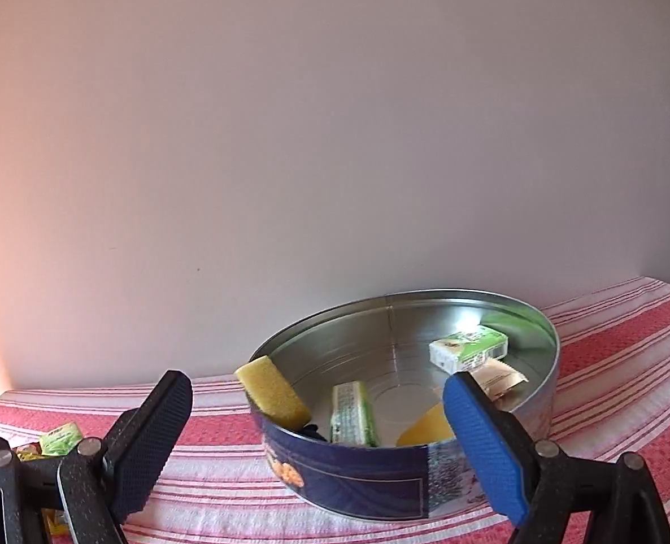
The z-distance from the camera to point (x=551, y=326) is 0.228 m.
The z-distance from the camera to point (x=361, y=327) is 0.397 m.
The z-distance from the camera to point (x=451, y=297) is 0.370 m.
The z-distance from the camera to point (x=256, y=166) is 0.370 m.
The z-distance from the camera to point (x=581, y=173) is 0.388 m.
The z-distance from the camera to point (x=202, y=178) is 0.369 m.
